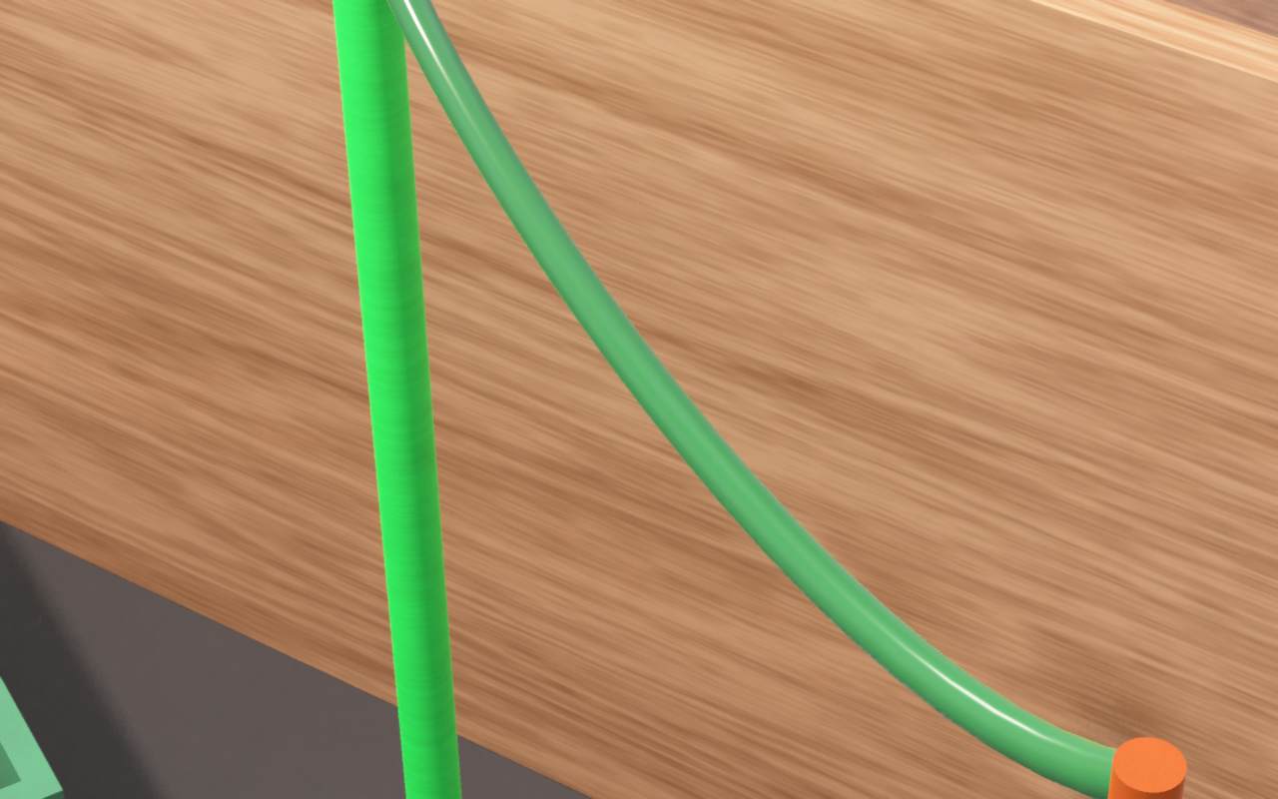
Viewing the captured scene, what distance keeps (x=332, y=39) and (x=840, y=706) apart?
1.019 feet

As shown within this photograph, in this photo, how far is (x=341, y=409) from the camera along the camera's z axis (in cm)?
128.1

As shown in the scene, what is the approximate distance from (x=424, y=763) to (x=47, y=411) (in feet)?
1.560

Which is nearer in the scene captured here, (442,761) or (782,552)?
(782,552)

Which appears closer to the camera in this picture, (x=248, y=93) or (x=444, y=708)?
(x=444, y=708)

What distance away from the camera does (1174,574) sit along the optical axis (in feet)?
3.550

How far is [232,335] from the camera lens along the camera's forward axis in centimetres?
129.1

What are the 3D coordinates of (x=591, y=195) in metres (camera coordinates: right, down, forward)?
(-0.016, -0.070, 1.128)

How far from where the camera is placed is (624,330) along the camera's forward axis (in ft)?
2.340

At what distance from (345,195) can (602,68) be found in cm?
15.2

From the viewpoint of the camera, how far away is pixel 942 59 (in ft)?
3.293

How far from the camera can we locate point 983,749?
1190 millimetres

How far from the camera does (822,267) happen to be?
1.087m

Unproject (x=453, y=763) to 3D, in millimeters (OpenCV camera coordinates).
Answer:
(-56, 109, 980)

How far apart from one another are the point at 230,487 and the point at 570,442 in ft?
0.665

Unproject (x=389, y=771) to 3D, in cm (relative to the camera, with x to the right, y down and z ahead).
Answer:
(-8.8, 13.1, 115.3)

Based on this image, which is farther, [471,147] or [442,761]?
[442,761]

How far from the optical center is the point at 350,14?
792mm

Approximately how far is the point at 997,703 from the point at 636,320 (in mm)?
565

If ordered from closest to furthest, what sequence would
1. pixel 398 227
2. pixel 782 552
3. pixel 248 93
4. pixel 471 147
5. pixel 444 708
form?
pixel 782 552
pixel 471 147
pixel 398 227
pixel 444 708
pixel 248 93

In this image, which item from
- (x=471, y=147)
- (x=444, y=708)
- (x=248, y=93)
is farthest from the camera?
(x=248, y=93)

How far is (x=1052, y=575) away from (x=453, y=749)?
9.61 inches

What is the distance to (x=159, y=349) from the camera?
1325 mm
